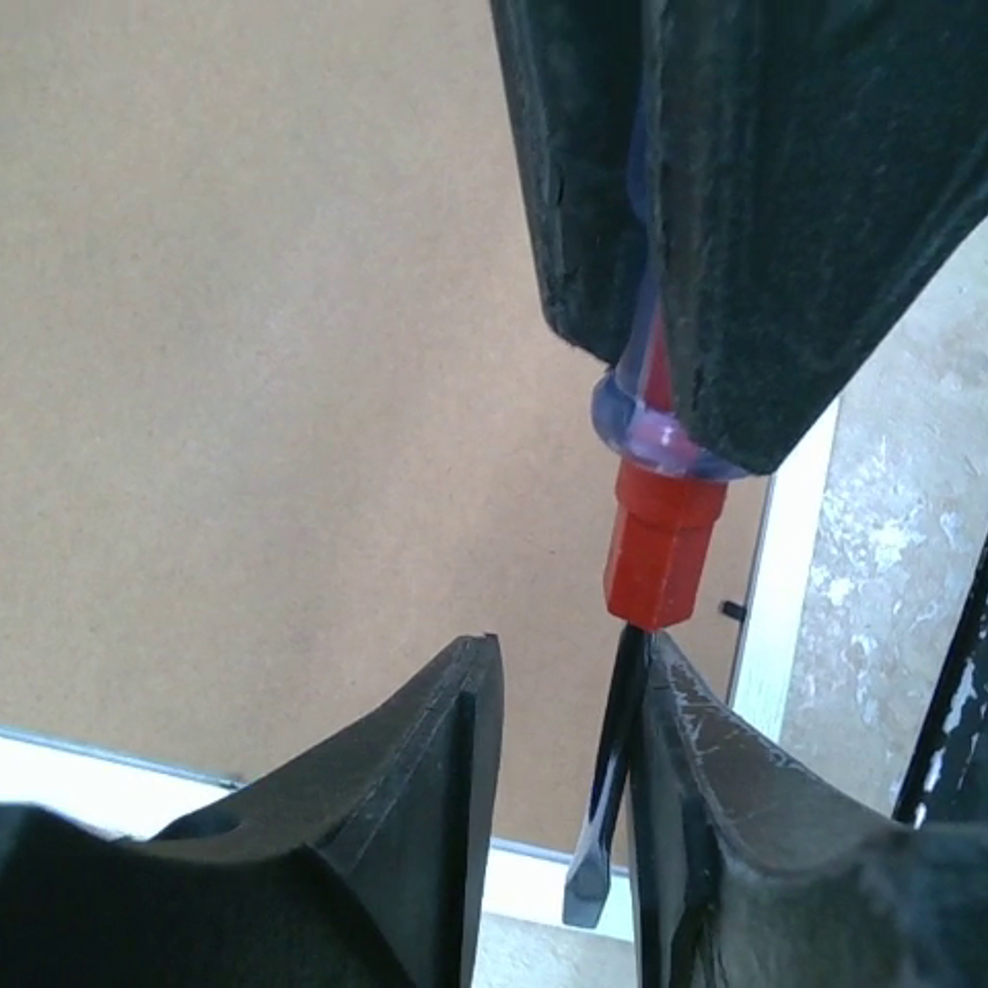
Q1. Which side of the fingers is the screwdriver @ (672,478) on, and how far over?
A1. 1.4 cm right

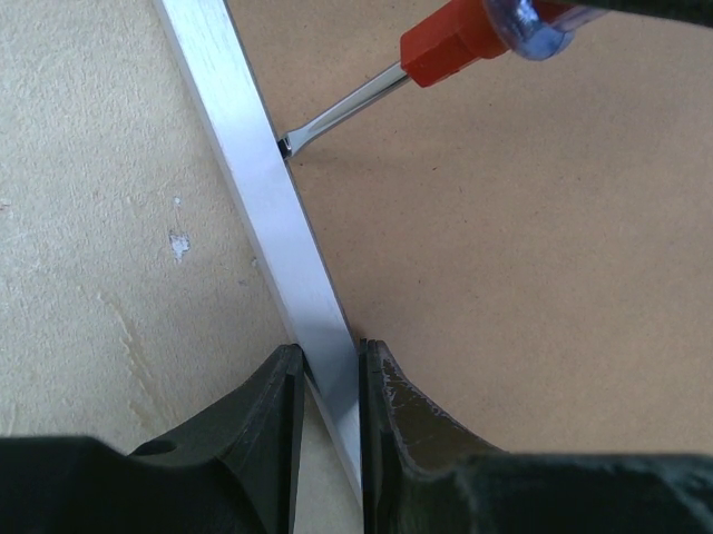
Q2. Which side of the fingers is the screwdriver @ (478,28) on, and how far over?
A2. 2.6 cm right

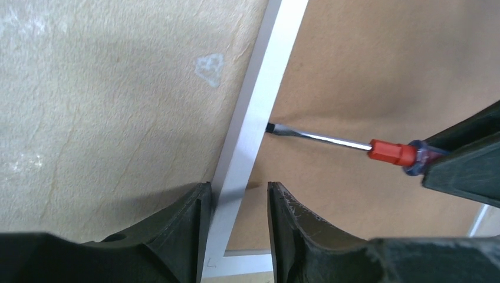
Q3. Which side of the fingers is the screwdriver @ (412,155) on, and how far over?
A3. 9.2 cm right

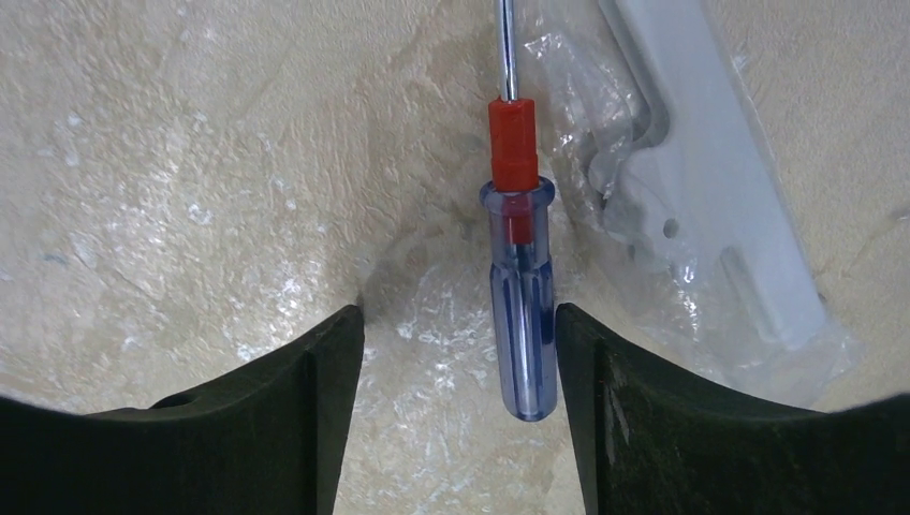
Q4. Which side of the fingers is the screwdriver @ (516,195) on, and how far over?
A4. 1.6 cm right

